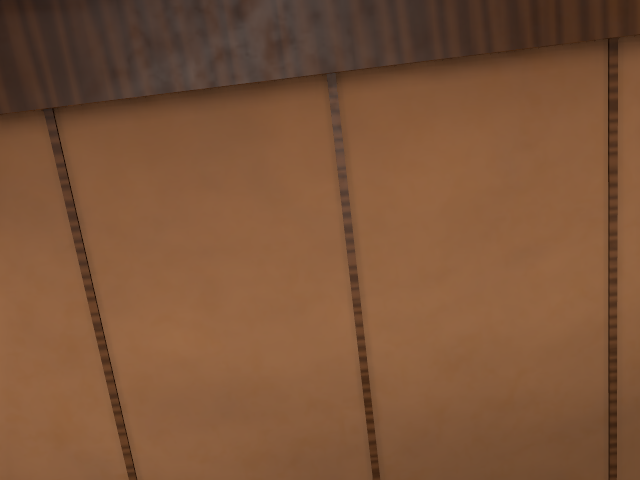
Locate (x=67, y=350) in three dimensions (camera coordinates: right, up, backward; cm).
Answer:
(-51.1, -22.4, -113.8)

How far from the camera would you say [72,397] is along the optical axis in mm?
1162

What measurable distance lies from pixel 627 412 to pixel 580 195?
49.7cm

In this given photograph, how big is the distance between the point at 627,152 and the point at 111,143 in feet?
3.214

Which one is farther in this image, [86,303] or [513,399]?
[513,399]

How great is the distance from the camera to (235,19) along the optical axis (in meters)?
0.965

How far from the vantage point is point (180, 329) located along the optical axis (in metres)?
1.135

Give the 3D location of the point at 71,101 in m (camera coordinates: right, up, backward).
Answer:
(-0.437, 0.243, -0.988)

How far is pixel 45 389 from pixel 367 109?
861 mm

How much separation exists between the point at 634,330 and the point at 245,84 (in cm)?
93.0

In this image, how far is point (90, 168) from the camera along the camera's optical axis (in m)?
1.055

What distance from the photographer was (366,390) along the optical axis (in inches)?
46.22

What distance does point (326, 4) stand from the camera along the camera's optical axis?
3.164ft

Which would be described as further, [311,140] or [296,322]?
[296,322]

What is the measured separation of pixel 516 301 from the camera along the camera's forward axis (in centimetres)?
114.4

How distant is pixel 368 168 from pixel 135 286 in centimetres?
51.2

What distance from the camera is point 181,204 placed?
107.7 centimetres

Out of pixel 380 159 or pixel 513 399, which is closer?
pixel 380 159

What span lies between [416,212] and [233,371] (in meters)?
0.494

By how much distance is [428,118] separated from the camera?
1054 millimetres

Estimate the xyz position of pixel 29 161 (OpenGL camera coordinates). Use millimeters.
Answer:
(-542, 146, -1049)
